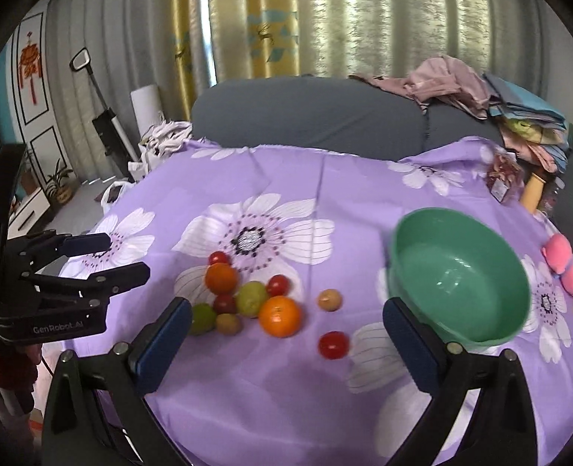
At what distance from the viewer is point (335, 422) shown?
0.467 ft

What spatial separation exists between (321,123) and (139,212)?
0.520 m

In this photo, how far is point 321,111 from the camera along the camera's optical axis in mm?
580

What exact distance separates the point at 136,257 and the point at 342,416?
370mm

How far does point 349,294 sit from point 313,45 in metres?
1.030

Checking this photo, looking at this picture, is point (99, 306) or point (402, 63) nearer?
point (99, 306)

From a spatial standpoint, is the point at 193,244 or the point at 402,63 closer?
the point at 193,244

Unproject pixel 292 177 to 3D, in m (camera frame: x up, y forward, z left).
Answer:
(0.116, 0.477, -0.012)

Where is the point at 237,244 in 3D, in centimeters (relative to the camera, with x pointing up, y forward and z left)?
(-1.6, 33.2, 7.2)

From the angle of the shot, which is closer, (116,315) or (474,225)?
(116,315)

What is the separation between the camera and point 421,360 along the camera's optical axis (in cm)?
6.6

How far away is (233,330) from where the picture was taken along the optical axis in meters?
0.230

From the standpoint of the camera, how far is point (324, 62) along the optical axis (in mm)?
799

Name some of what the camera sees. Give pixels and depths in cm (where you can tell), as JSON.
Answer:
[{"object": "green bowl", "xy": [457, 273], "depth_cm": 26.3}, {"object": "purple flowered cloth", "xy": [274, 199], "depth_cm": 40.2}, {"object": "small brown fruit", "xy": [329, 300], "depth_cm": 24.4}, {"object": "stick vacuum", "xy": [106, 116]}, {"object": "pink plush toy", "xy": [566, 262]}, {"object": "yellow bottle", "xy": [532, 191]}]

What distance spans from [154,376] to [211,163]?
0.573 metres

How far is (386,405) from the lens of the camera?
5.60 inches

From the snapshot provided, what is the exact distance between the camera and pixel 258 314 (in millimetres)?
235

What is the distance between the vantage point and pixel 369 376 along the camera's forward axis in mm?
169
